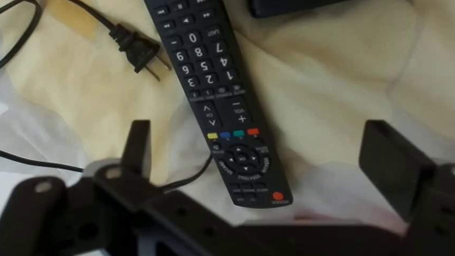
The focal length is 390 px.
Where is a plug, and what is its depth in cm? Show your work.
Pixel: (139, 47)
Edges: (127, 60), (153, 41)
Size in the image = √((153 - 127)² + (60 - 41)²) = 32 px
Real size ≈ 2.3 cm
Depth = focal length · real size / size in the image = 390 · 2.3 / 32 = 28.0 cm
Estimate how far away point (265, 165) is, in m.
0.29
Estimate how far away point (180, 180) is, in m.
0.33
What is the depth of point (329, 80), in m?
0.27
